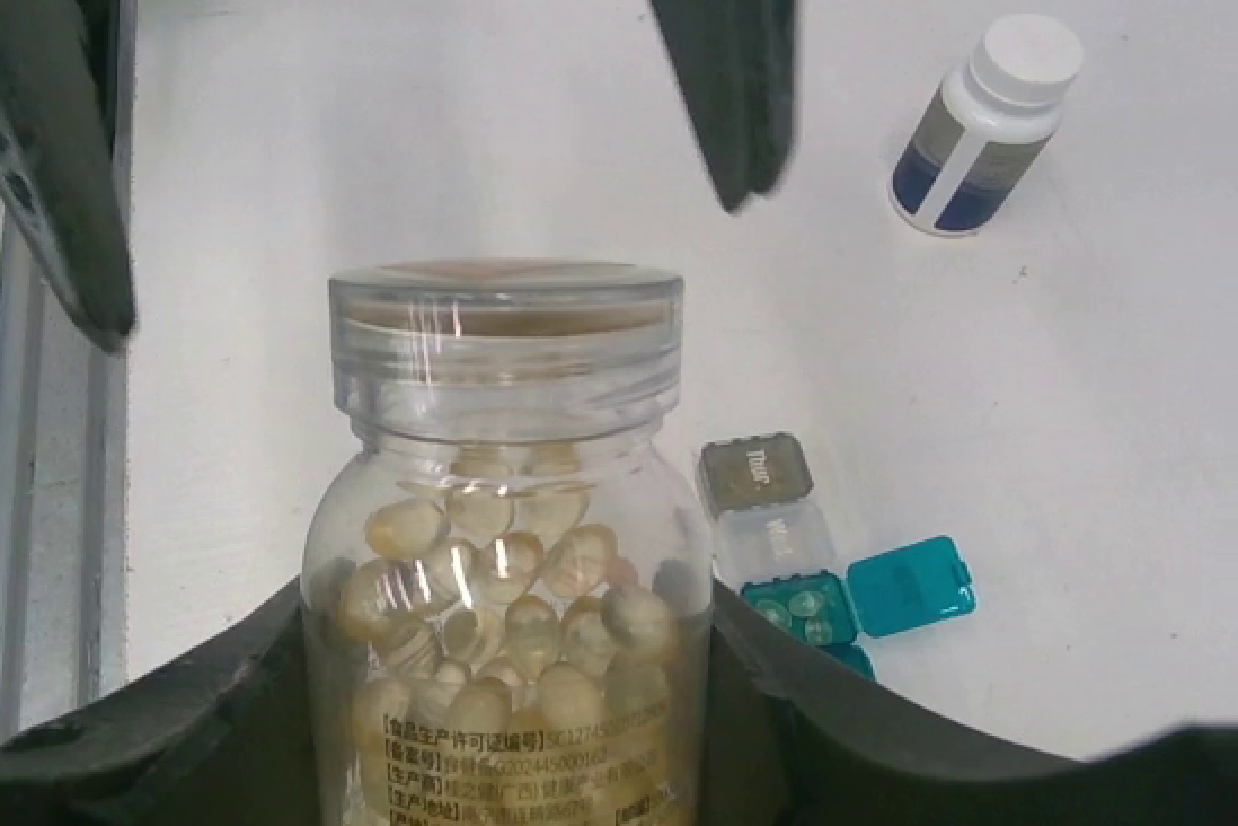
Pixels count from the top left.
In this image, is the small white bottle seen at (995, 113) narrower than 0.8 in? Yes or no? No
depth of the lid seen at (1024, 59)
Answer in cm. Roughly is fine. 34 cm
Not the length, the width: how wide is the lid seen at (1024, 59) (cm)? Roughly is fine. 4 cm
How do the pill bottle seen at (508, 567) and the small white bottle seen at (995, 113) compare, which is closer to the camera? The pill bottle
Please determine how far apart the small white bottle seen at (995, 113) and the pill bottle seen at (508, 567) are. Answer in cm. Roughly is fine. 36 cm
